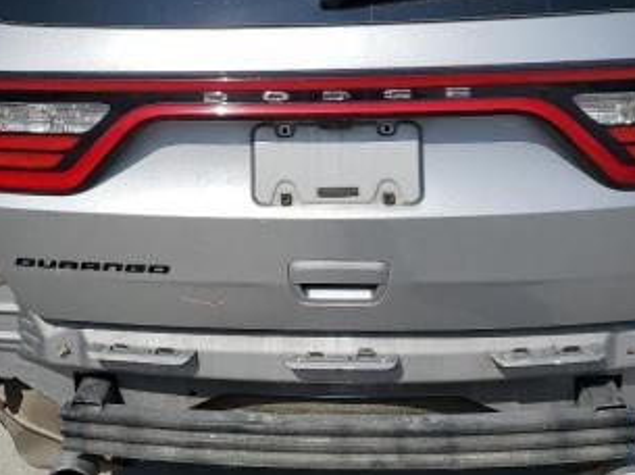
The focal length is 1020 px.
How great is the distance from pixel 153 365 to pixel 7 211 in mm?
485

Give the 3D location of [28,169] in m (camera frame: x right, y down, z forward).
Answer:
(-0.65, -0.15, 2.26)

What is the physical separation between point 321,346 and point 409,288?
0.25m

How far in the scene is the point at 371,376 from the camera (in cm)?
233

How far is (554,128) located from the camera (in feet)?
7.11

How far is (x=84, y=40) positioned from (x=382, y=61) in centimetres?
66

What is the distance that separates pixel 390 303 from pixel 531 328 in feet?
1.07

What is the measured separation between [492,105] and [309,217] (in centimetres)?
45

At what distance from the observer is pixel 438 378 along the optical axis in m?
2.34

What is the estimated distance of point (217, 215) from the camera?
7.22ft

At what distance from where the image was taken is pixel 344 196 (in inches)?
86.4

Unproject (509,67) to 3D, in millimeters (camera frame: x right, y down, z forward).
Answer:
(397, -354, 2123)

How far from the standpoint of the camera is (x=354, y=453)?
2.35m

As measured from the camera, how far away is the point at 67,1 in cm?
227

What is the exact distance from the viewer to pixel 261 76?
2117mm

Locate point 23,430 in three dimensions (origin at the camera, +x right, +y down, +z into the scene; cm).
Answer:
(-75, 49, 262)

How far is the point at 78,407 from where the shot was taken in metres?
2.39

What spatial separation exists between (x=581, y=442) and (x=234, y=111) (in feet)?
3.46
